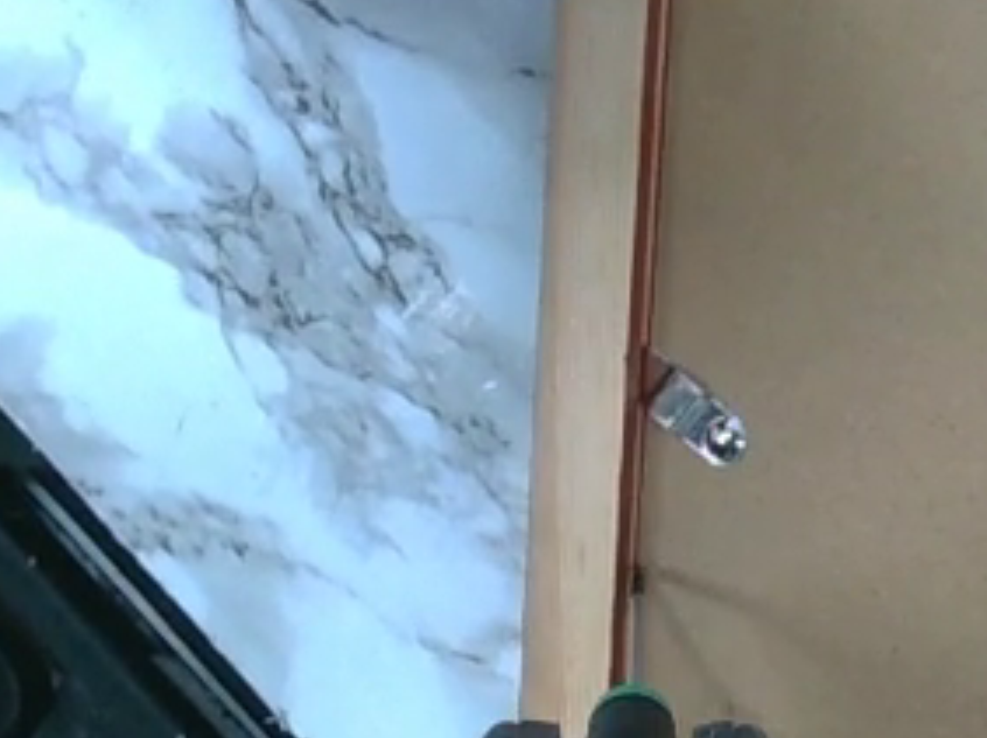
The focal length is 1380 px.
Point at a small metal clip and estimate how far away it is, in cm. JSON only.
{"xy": [691, 414], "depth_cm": 20.6}
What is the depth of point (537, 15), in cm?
21.6
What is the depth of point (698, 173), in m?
0.202
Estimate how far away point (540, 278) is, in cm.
22.0
